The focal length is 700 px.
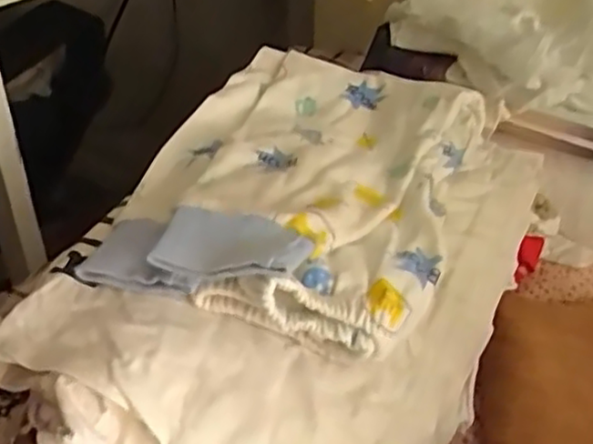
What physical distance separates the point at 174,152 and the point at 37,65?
0.465m

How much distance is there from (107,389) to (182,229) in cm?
8.0

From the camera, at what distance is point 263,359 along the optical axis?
31.7cm

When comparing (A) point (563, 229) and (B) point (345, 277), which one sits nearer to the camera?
(B) point (345, 277)

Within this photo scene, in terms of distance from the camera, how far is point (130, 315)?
0.319 metres

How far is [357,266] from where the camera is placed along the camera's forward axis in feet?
1.106

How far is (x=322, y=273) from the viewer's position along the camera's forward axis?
0.327 m

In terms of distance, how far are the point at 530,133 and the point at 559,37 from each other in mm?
70

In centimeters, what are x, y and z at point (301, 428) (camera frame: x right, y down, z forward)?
(0.2, 8.8, 29.7)

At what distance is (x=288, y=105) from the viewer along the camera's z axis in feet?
1.473

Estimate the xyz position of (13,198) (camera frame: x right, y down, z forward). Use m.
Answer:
(-0.226, -0.019, 0.554)

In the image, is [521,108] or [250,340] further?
[521,108]

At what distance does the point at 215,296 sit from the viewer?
323 mm

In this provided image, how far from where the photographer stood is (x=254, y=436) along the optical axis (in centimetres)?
28.9

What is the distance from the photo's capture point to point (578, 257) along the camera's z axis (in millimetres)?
527

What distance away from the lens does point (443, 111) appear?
43.7cm

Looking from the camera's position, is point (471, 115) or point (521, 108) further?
point (521, 108)

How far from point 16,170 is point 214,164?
0.232 meters

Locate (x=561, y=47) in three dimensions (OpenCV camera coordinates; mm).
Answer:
(179, -118, 474)

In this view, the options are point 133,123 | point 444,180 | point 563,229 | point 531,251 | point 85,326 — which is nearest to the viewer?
point 85,326

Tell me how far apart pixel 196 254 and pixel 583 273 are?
0.315 metres

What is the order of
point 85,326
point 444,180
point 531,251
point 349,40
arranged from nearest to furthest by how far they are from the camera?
point 85,326 → point 444,180 → point 531,251 → point 349,40

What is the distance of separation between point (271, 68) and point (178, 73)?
561mm
